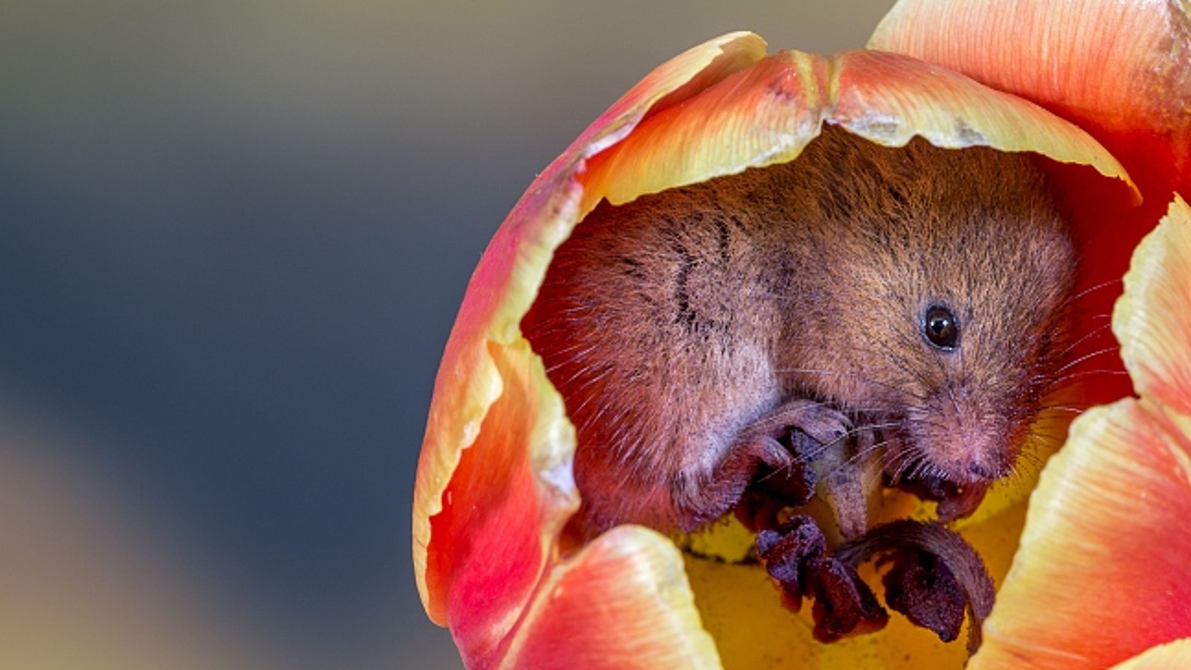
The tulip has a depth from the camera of 166 millimeters.
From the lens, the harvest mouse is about 189 millimeters away.
